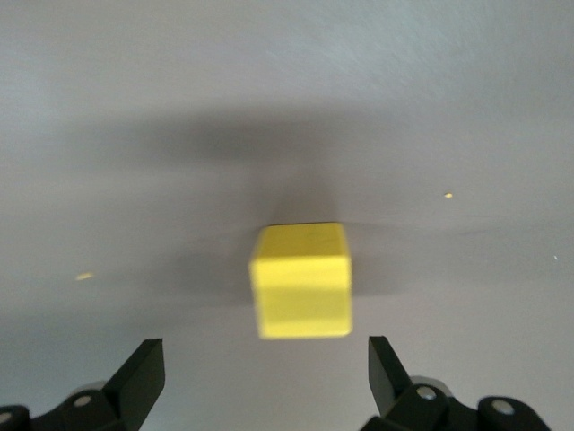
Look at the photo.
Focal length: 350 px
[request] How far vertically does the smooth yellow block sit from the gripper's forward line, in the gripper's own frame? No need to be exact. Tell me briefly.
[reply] Offset is 3 centimetres up.
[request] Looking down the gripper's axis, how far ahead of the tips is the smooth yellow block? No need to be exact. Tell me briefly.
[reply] About 2 centimetres along the axis.
